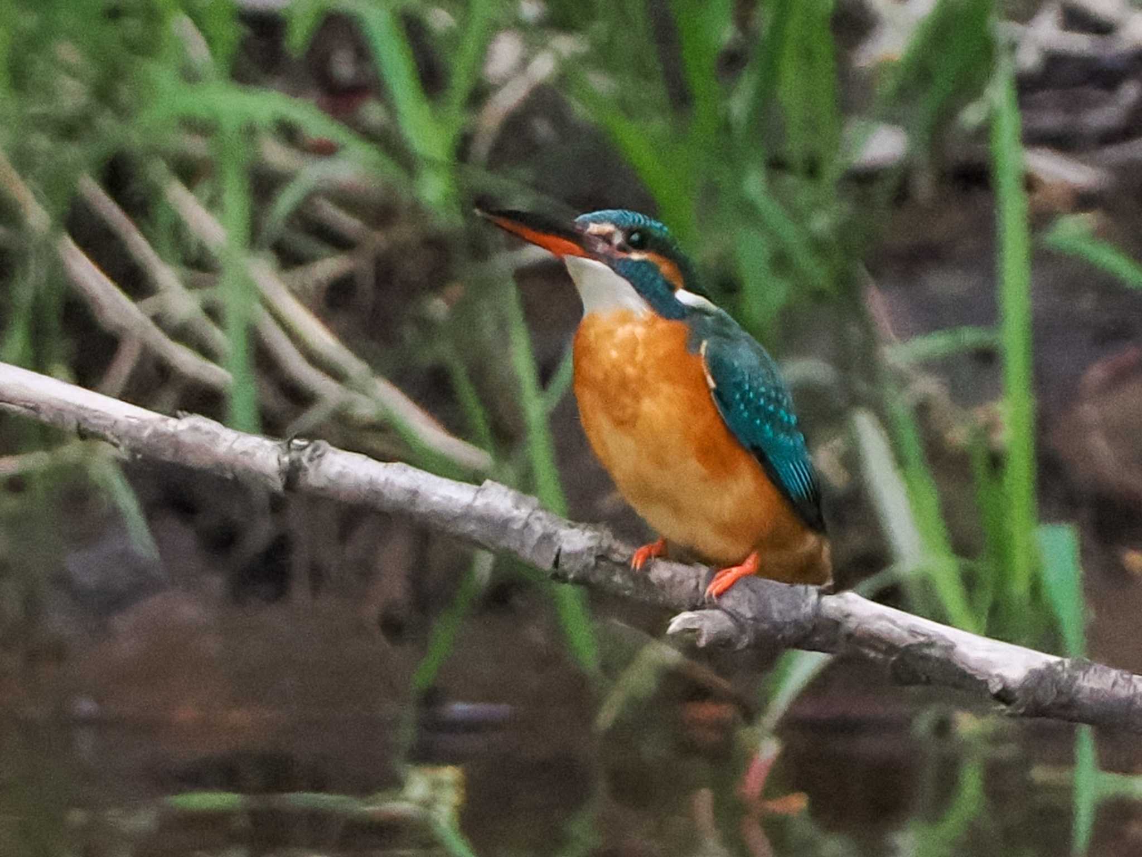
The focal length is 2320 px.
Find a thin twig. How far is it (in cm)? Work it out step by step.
Location: (324, 336)
Endpoints: (158, 172), (484, 471)
Span in pixels = sqrt((484 - 158)^2 + (471 - 172)^2) = 442 px
Actual span ≈ 17.6 cm
Distance = focal length * actual span / span in pixels = 2320 * 17.6 / 442 = 92.4 cm
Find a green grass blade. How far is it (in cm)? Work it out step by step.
Location: (1014, 329)
Endpoints: (1005, 55), (1024, 603)
Span in pixels = sqrt((1024 - 1005)^2 + (603 - 55)^2) = 548 px
Actual span ≈ 17.8 cm
Distance = focal length * actual span / span in pixels = 2320 * 17.8 / 548 = 75.4 cm
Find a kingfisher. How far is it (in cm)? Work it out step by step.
Location: (683, 405)
Endpoints: (577, 220), (786, 579)
Span in pixels = sqrt((786 - 577)^2 + (579 - 220)^2) = 415 px
Actual span ≈ 11.6 cm
Distance = focal length * actual span / span in pixels = 2320 * 11.6 / 415 = 64.8 cm
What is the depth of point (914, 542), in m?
0.820
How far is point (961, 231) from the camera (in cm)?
99.5
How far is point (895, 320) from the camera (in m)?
0.961
